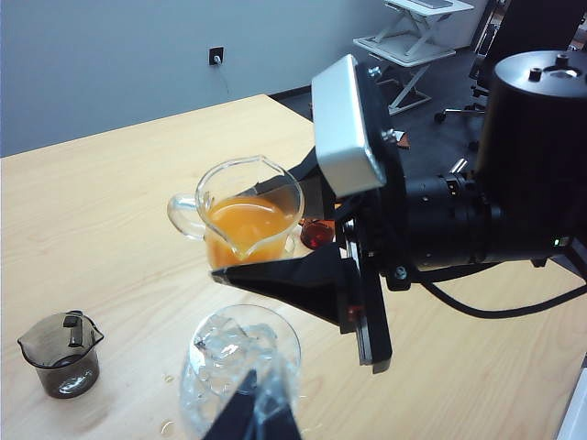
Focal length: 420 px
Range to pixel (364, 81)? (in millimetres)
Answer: ~191mm
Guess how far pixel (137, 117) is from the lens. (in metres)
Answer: ~2.120m
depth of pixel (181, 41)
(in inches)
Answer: ~82.3in
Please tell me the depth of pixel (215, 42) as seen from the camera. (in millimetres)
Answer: ~2252mm
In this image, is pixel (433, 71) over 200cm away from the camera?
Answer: Yes
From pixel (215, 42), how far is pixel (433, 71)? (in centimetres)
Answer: ~242.8cm
